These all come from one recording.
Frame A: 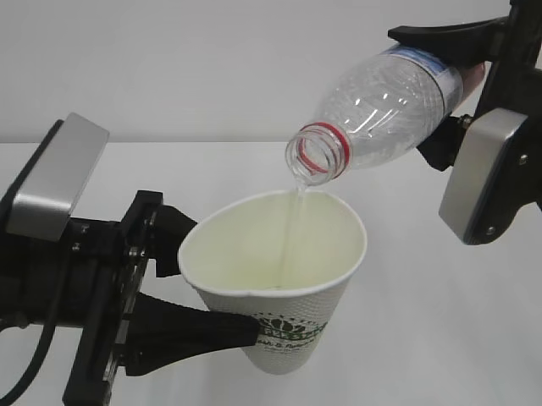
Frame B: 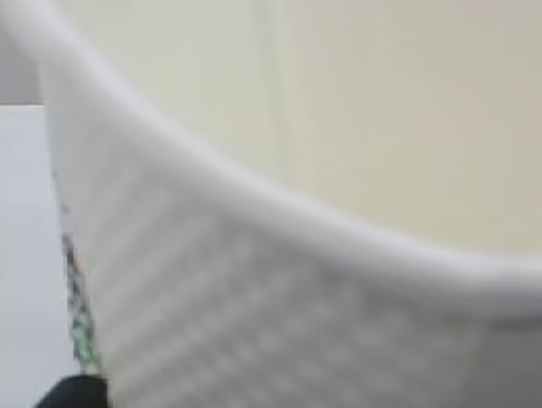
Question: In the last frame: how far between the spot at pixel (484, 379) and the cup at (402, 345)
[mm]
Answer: 6 millimeters

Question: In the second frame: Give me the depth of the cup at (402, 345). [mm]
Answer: 69 millimeters

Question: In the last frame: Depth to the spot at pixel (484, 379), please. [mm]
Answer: 71 millimeters

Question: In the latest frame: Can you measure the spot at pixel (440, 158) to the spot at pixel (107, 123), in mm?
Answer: 65 millimeters

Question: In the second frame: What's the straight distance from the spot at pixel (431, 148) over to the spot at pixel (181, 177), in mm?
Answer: 65 millimeters

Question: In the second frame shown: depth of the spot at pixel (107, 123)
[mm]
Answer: 75 millimeters

